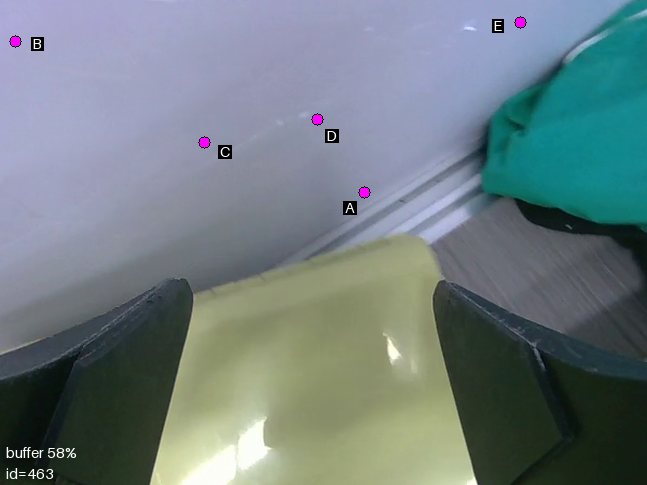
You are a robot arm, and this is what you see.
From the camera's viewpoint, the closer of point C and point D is point C.
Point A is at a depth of 15.7 inches.
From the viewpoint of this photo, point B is 5.0 inches away.
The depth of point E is 11.6 inches.
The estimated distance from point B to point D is 6.2 inches.
